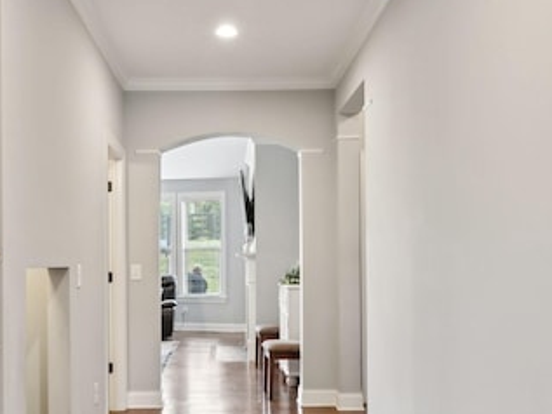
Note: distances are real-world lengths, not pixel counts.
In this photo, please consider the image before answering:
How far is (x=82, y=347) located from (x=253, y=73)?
8.28 feet

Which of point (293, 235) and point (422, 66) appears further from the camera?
point (293, 235)

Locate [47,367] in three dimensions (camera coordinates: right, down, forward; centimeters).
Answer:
(-121, 85, 295)

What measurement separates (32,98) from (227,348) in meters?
5.99

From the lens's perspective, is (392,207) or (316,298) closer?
(392,207)

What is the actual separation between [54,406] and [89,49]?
2122mm

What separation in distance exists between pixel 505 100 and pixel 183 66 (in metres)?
2.99

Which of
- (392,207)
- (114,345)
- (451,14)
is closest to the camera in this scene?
(451,14)

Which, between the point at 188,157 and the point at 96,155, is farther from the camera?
the point at 188,157

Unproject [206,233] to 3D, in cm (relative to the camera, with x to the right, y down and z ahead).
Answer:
(-125, 49, 1039)

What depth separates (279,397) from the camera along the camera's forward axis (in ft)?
16.3

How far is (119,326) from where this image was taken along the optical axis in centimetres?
445

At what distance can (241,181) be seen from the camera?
9488 mm

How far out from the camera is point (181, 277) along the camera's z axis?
10.3 metres

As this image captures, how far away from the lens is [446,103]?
2.45m

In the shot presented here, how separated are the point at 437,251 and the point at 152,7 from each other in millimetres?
2160

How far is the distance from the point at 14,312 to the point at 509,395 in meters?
1.76

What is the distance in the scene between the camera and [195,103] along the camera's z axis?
15.8ft

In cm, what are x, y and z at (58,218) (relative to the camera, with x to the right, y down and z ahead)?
(-107, 6, 282)

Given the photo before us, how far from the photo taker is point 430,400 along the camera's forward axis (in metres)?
2.55

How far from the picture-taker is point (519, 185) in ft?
6.02

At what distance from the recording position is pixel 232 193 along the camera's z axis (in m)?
10.4

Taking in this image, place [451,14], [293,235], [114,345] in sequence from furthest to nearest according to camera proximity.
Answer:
1. [293,235]
2. [114,345]
3. [451,14]
